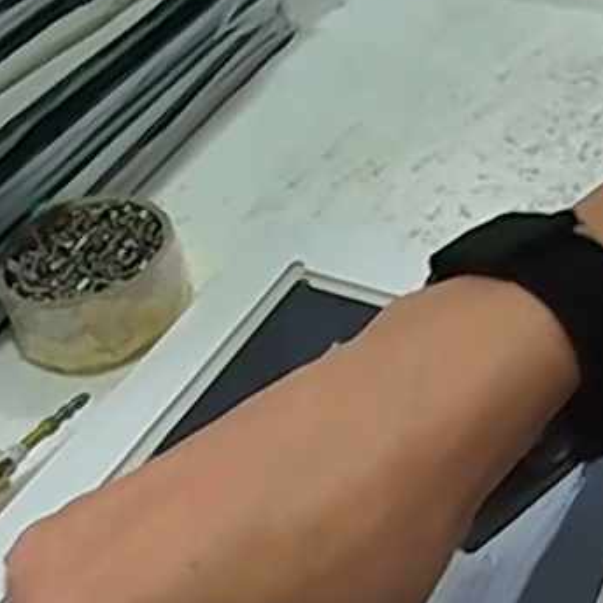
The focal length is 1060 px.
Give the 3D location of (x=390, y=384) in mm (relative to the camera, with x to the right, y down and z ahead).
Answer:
(19, 17, 221)

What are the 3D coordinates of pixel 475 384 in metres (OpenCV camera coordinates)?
(0.036, 0.017, 0.216)

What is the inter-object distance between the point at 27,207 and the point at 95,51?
8.8 centimetres

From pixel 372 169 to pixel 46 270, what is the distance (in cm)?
18.7

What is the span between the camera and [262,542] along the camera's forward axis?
0.211 metres

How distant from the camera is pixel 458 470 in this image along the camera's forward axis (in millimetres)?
215

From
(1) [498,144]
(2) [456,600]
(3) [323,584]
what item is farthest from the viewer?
(1) [498,144]

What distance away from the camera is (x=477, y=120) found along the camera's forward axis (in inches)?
23.94

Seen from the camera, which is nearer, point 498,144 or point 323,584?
point 323,584

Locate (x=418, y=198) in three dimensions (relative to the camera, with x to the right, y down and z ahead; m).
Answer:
(0.063, -0.055, 0.570)

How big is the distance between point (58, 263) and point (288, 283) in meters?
0.112

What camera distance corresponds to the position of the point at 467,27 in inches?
27.68

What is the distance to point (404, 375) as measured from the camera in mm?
221

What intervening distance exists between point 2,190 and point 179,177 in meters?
0.124

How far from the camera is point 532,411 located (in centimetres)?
21.8

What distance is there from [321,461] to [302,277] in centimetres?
29.7

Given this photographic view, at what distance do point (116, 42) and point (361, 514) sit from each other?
15.89 inches

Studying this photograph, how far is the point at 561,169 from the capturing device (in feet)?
1.868

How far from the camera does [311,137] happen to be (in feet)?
2.067

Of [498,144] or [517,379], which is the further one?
[498,144]

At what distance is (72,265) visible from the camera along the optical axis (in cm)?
52.1

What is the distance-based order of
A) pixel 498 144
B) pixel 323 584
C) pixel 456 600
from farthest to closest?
1. pixel 498 144
2. pixel 456 600
3. pixel 323 584
